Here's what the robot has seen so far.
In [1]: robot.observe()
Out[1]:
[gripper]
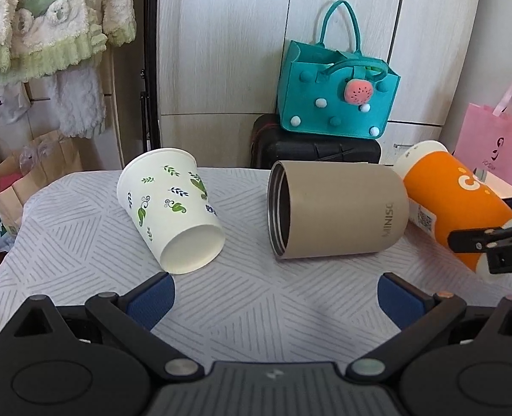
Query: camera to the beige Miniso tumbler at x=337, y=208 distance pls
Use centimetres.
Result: 21.5
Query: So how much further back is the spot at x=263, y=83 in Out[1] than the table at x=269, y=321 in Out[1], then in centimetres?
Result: 66.2
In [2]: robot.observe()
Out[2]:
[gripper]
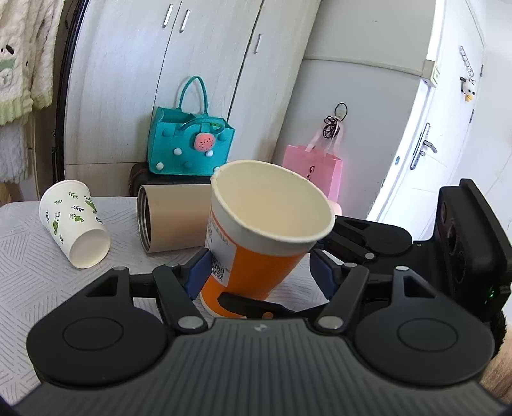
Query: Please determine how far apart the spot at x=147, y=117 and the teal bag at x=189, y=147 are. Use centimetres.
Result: 23.7
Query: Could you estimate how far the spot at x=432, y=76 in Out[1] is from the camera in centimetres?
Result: 92.0
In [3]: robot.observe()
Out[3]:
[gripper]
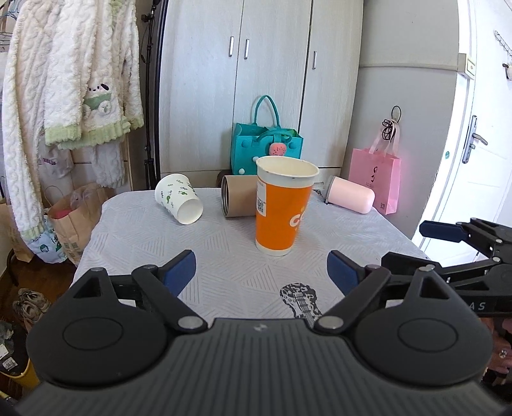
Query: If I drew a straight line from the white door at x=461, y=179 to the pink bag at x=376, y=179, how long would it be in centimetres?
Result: 43.0
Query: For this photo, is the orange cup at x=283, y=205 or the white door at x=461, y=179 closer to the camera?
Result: orange cup
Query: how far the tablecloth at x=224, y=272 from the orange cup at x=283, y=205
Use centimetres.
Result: 12.0
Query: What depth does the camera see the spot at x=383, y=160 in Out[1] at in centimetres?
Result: 112.3
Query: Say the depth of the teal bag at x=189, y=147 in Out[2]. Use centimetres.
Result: 77.7
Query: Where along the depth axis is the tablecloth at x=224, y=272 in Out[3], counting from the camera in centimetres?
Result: 30.8
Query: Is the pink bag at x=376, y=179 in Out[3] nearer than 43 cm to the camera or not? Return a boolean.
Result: false
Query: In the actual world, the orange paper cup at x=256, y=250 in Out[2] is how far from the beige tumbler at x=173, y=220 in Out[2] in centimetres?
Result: 13.8
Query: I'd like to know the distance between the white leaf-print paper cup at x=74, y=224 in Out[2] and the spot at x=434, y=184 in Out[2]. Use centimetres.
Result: 149.5
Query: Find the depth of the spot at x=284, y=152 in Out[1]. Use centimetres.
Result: 78.1
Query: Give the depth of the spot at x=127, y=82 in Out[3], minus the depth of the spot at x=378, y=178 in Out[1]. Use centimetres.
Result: 53.9
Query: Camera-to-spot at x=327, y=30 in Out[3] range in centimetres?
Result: 97.8
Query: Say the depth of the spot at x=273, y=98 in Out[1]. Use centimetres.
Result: 90.3
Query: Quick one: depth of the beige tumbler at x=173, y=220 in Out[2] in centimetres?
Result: 22.9
